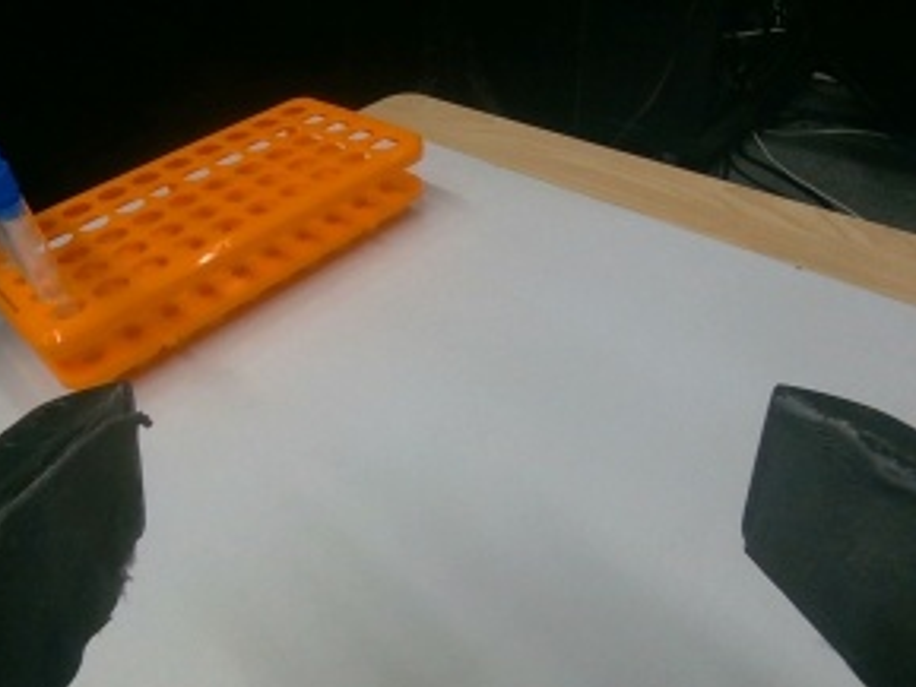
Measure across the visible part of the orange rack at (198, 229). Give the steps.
Physical size: about 24.1 cm
Opposite edges: (13, 327), (413, 136)
Size in the image = sqrt((413 - 13)^2 + (327 - 136)^2) = 443 px
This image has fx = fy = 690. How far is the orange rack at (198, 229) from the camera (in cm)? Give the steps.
Depth = focal length * physical size / size in the image = 690 * 24.1 / 443 = 37.5 cm
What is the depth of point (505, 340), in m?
0.335
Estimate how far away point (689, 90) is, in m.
1.409
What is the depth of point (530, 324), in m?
0.342
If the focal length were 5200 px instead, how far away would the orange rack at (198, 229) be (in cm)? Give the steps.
Depth = focal length * physical size / size in the image = 5200 * 24.1 / 443 = 282.9 cm
